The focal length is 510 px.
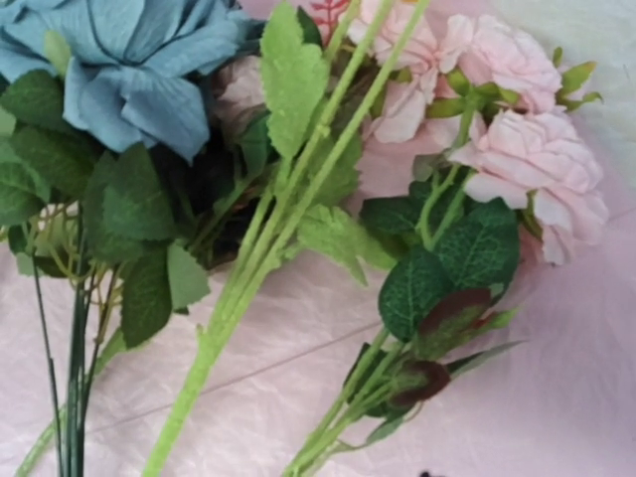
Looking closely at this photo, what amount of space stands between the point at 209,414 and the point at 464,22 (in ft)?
0.701

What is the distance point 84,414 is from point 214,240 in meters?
0.101

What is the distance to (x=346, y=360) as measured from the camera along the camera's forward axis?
227 mm

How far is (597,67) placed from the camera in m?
0.273

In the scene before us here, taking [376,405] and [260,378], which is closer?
[376,405]

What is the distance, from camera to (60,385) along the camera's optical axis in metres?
0.235

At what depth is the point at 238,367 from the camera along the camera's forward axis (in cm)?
23.0

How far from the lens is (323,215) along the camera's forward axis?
8.80 inches

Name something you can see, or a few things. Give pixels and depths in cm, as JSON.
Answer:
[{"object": "pink stem", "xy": [397, 398], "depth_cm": 16.7}]

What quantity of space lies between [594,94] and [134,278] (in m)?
0.249

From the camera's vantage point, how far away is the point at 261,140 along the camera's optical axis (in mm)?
227

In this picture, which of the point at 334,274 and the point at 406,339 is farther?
the point at 334,274

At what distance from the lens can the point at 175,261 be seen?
7.50 inches

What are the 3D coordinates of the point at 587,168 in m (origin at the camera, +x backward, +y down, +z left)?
(-0.185, -0.028, -0.109)

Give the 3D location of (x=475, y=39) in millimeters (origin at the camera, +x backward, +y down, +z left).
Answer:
(-209, -88, -72)

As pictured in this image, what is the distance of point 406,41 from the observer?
0.222 m

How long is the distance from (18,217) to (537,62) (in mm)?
221
